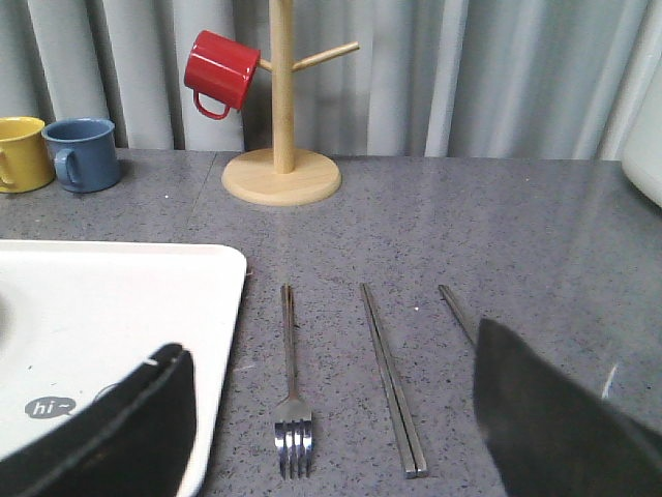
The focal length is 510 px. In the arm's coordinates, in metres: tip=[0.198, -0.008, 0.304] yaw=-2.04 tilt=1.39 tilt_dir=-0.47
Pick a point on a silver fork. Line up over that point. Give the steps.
Silver fork: pixel (293, 414)
Where the gripper would land: below the image
Error right in the image ≈ -0.030 m
Error up in the image ≈ 0.151 m
Image right, in the arm's axes = (cos(yaw), sin(yaw)) = (cos(-2.04), sin(-2.04)) = (-0.452, -0.892)
Image up, in the arm's axes = (-sin(yaw), cos(yaw)) = (0.892, -0.452)
Move = error right × image right + error up × image up = -0.030 × (-0.452, -0.892) + 0.151 × (0.892, -0.452) = (0.148, -0.041) m
New position = tip + move = (0.198, -0.008) + (0.148, -0.041) = (0.346, -0.049) m
Distance to move = √(0.148² + (-0.041)²) = 0.154 m
Already lined up (within 0.02 m)? 0.154 ≥ 0.02, so no
